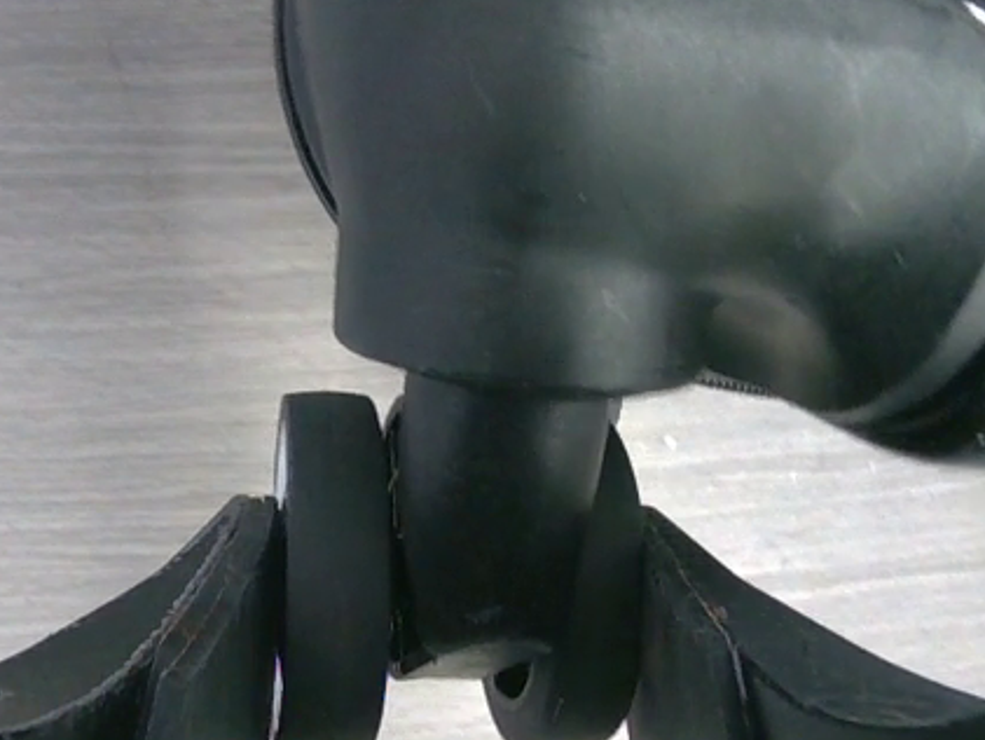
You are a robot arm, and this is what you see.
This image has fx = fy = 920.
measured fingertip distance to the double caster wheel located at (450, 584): 0.03 m
